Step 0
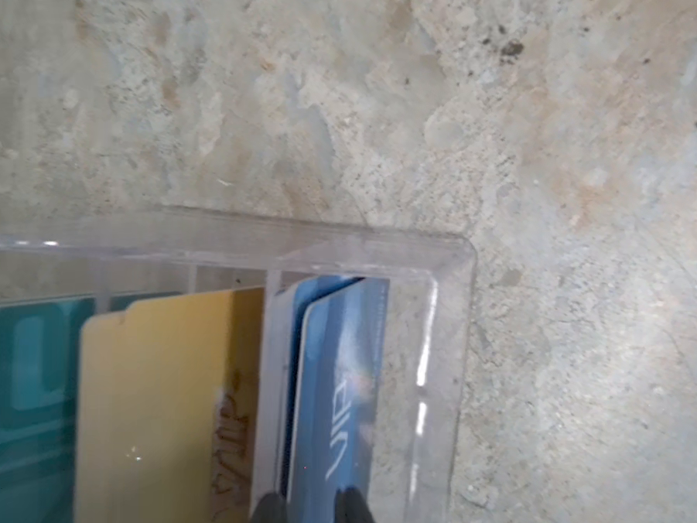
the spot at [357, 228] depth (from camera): 0.155 m
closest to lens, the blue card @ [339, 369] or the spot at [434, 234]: the blue card @ [339, 369]
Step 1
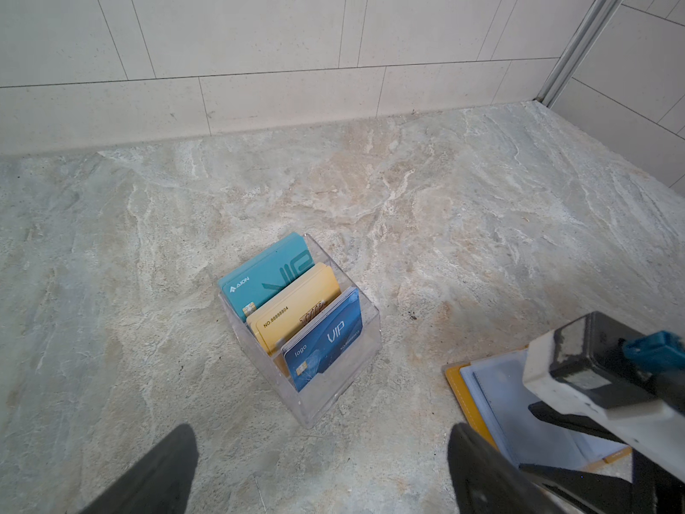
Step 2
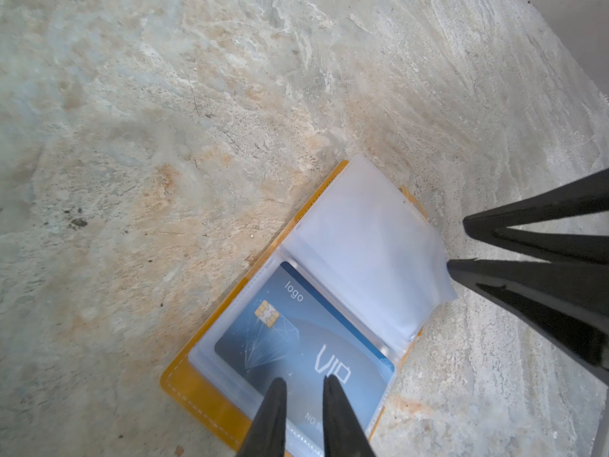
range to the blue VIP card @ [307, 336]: 0.132 m
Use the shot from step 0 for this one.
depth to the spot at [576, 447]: 0.164 m
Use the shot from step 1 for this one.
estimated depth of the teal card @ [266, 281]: 0.248 m
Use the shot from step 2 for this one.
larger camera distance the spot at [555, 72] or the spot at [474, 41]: the spot at [555, 72]
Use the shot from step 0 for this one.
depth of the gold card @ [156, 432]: 0.106 m
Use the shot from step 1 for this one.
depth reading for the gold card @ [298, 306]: 0.247 m
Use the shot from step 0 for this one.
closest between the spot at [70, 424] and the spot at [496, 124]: the spot at [70, 424]
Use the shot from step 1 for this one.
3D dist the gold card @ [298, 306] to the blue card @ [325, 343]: 0.038 m
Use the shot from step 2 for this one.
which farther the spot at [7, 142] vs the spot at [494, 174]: the spot at [494, 174]
